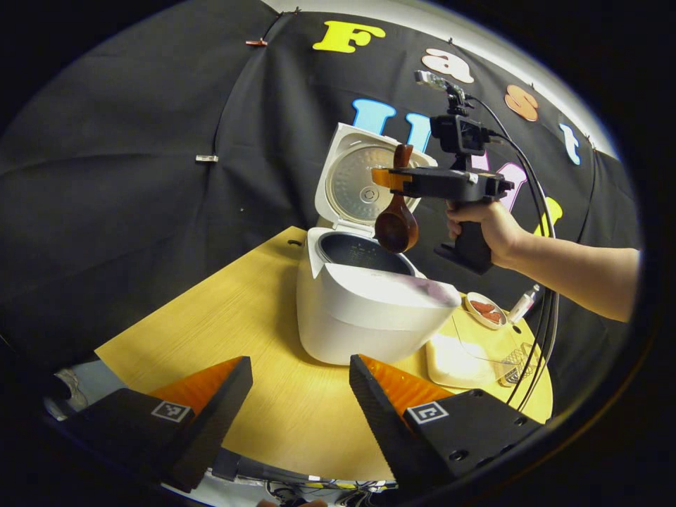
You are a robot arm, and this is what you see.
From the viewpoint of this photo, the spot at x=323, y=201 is 46.7 centimetres away.
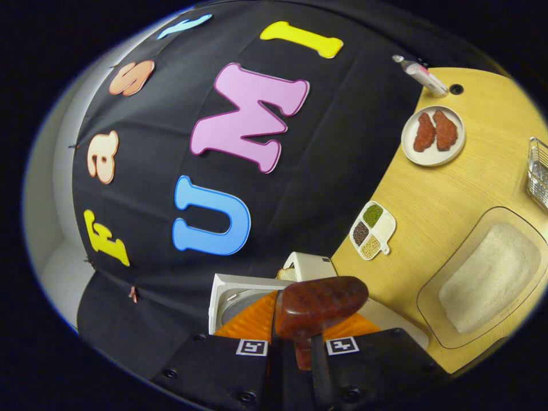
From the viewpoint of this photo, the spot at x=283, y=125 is 52.2 centimetres away.
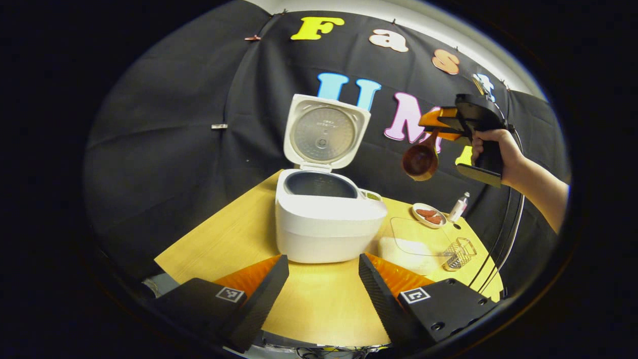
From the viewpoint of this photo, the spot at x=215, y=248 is 30.0 centimetres away.
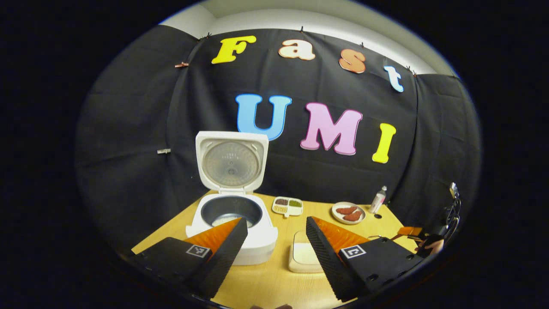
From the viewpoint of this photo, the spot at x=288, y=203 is 68.8 centimetres away.
